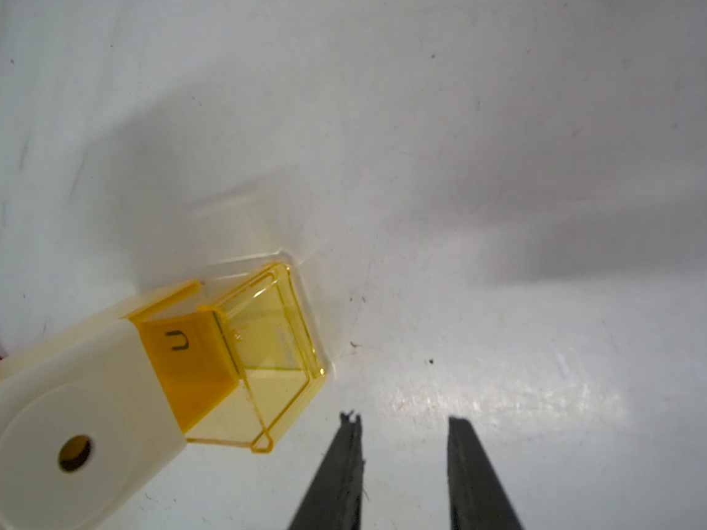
Q: Give the sideways, vertical and forward/back distances from the fingertips to the yellow pencil sharpener at pixel x=39, y=448. Give it in cm. Roughly is fine. Count right and up and forward as positive.
A: -10, -1, 1
